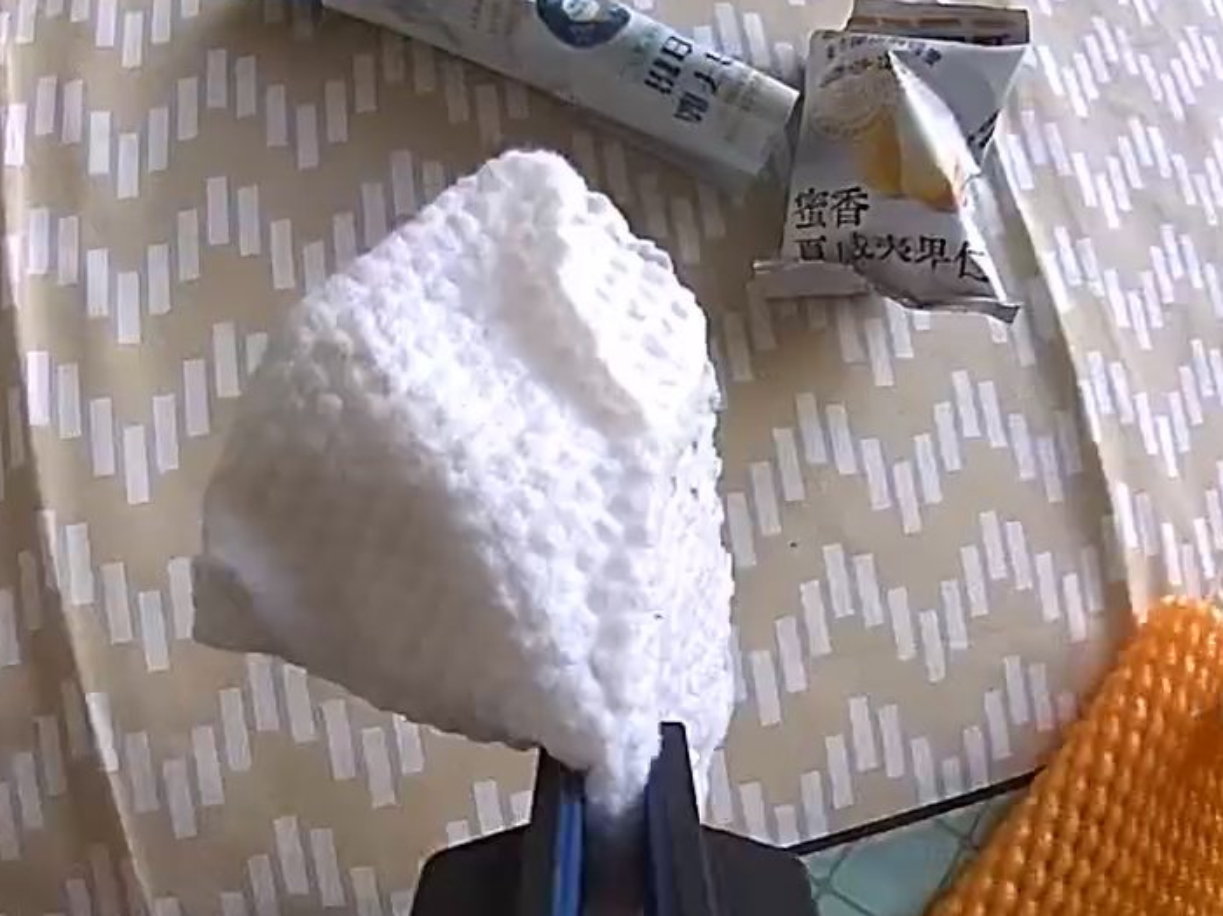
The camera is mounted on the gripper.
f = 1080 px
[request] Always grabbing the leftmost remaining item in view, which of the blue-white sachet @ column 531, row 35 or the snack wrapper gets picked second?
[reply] the snack wrapper
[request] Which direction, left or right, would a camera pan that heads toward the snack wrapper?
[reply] right
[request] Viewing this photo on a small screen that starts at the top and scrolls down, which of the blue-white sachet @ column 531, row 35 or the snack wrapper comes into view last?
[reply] the snack wrapper
